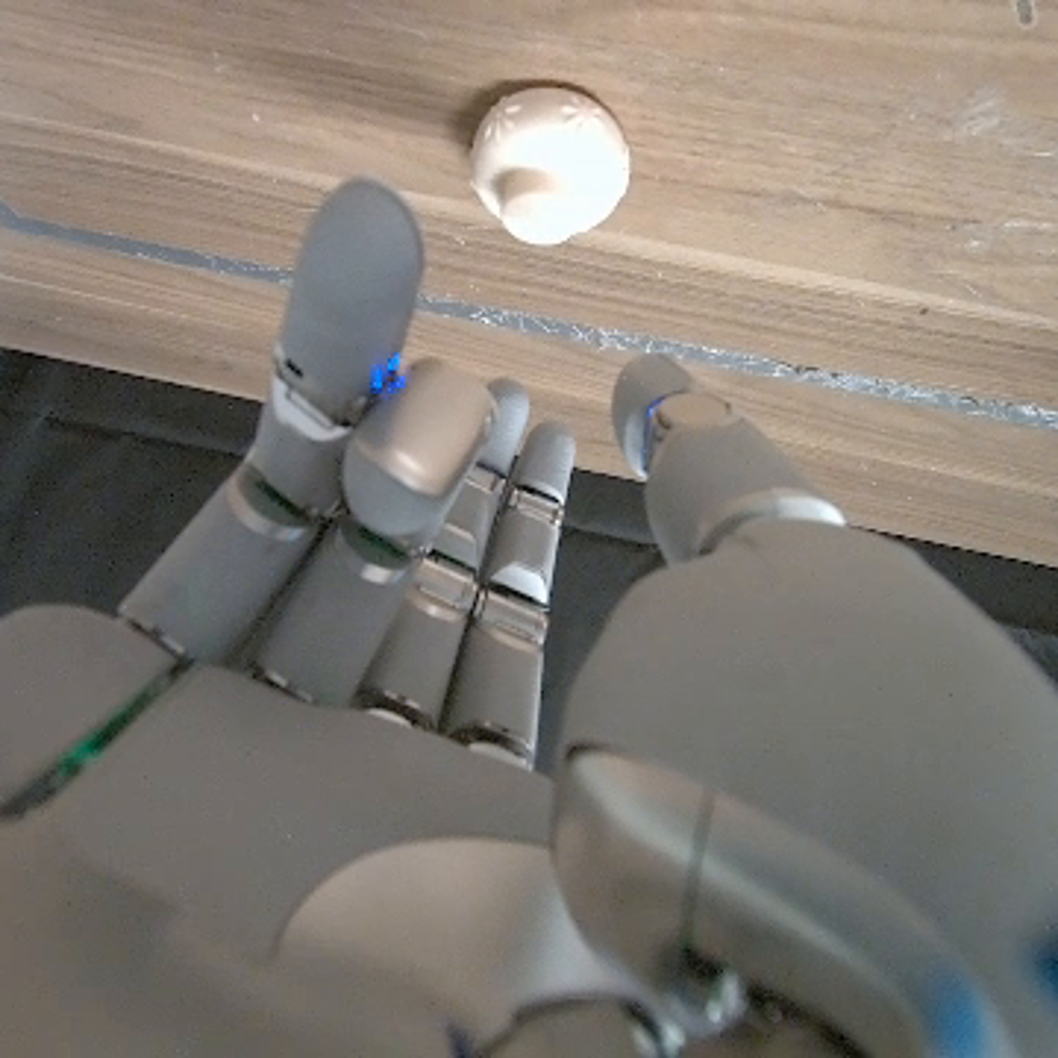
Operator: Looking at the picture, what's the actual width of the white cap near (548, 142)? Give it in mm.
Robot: approximately 46 millimeters
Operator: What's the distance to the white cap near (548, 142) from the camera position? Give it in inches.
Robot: approximately 7.6 inches
